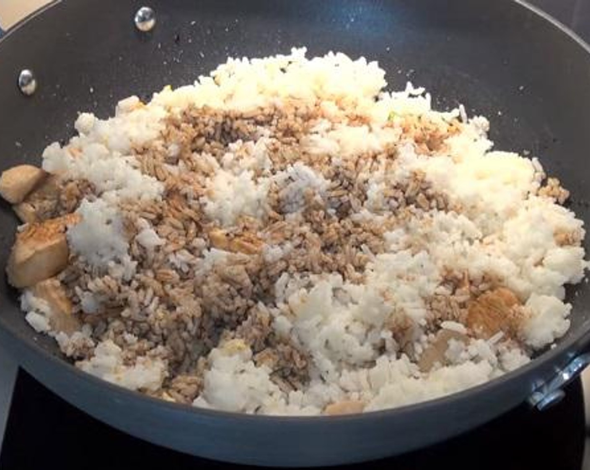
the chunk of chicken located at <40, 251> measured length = 0.039m.
